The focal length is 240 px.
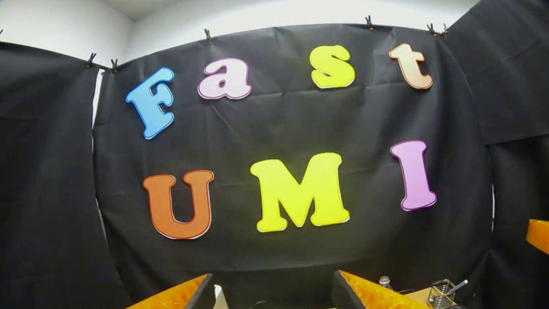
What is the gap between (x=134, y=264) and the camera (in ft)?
2.443

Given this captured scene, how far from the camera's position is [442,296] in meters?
0.440

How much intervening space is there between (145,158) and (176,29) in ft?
2.729

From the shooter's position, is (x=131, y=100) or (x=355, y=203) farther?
(x=131, y=100)

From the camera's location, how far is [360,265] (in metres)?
0.736

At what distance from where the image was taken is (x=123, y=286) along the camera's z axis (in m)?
0.698

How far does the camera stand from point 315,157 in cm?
82.0

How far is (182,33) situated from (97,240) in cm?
119.7

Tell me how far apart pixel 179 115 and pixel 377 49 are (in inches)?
36.50

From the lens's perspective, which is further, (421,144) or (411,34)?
(411,34)

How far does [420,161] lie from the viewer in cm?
78.6

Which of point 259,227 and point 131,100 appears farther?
point 131,100

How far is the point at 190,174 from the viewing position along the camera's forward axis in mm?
814

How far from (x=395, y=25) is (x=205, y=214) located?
138.1cm

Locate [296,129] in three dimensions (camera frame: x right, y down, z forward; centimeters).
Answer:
(7.9, -10.6, 84.1)

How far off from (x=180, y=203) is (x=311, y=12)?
119.0cm

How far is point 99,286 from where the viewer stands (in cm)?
59.0

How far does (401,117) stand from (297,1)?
35.08 inches

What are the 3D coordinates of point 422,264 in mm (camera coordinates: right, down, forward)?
(600, 484, 698)

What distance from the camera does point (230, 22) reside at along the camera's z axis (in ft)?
3.269

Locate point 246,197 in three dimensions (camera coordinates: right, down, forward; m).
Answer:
(-0.097, 0.170, 0.798)
